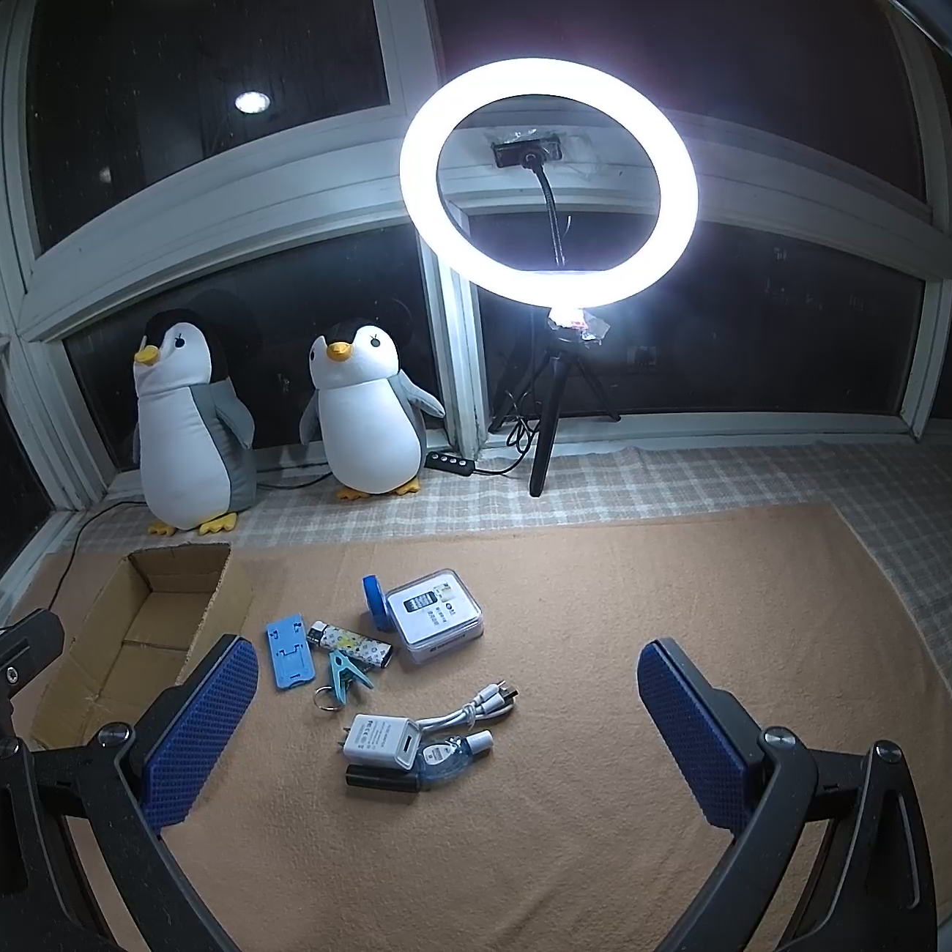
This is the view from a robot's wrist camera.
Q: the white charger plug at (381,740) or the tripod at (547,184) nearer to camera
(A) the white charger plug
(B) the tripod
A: A
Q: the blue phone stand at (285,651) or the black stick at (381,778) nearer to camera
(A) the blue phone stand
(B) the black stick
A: B
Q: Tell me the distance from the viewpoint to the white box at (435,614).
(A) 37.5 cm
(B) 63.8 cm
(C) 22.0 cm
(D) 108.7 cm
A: A
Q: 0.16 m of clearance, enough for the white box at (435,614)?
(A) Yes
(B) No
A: A
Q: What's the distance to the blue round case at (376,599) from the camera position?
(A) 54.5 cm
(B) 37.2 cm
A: B
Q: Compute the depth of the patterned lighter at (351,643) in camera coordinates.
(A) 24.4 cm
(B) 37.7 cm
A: B
